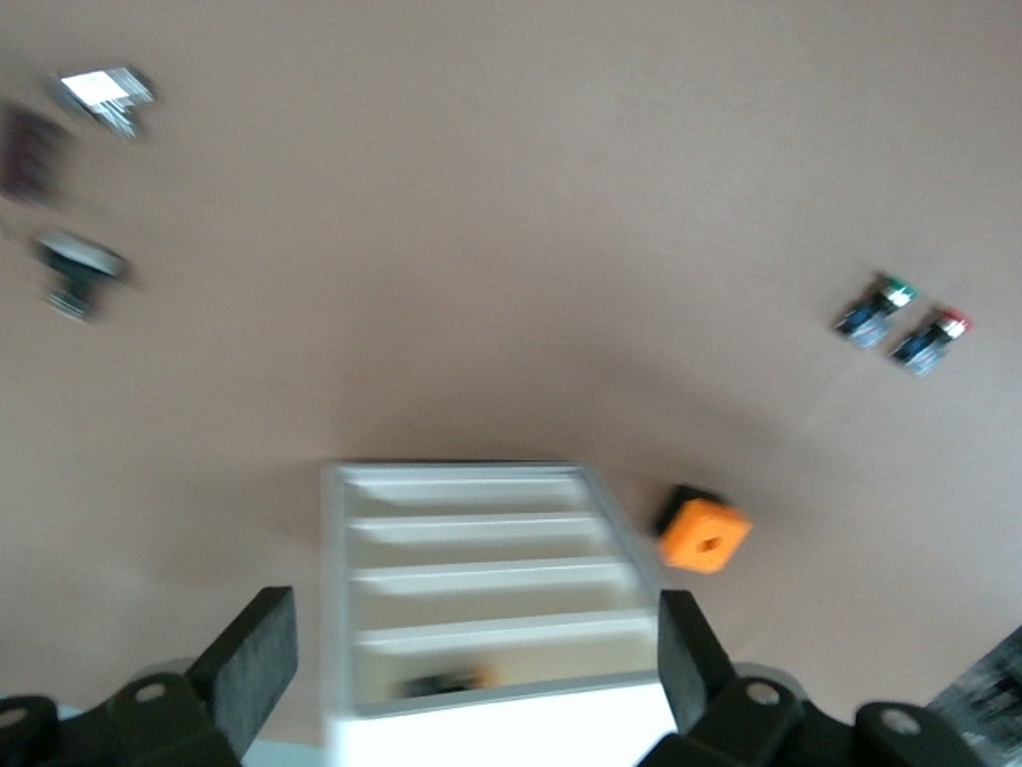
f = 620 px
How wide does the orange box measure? About 3.3 in across.
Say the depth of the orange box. That's 29.3 in.
